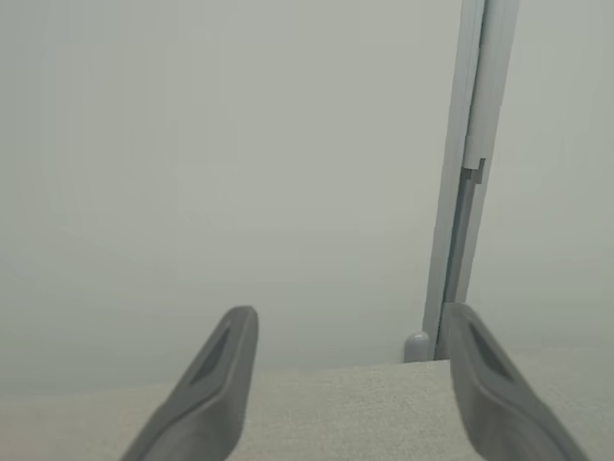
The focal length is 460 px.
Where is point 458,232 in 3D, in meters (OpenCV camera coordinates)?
(0.226, 0.003, 0.674)

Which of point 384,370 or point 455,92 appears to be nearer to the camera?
point 384,370

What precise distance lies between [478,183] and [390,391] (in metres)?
0.40

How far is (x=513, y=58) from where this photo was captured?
60.8 cm

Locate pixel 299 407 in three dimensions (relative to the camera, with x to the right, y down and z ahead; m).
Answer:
(-0.005, 0.128, 0.327)

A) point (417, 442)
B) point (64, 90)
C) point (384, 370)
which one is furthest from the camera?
point (64, 90)

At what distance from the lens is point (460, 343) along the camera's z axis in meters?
0.09

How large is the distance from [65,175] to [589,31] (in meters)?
0.68

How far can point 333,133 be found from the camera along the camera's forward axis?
594mm

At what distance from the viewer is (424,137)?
24.19 inches

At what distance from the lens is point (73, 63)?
532mm

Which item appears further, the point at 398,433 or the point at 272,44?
the point at 272,44

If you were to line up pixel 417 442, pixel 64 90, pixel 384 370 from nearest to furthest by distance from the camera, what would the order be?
pixel 417 442, pixel 384 370, pixel 64 90

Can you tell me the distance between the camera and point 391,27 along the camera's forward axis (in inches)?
22.58

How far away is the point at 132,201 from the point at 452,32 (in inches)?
17.33

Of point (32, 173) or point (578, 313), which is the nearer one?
point (32, 173)

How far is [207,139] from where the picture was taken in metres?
0.57

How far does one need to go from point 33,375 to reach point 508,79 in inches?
28.73

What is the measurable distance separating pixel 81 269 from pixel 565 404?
54.3cm

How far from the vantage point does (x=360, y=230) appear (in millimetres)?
633

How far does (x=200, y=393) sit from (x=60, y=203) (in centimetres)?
55.6

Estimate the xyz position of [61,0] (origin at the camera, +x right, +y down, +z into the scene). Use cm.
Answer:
(-24.6, -23.1, 51.6)

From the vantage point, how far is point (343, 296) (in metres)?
0.66
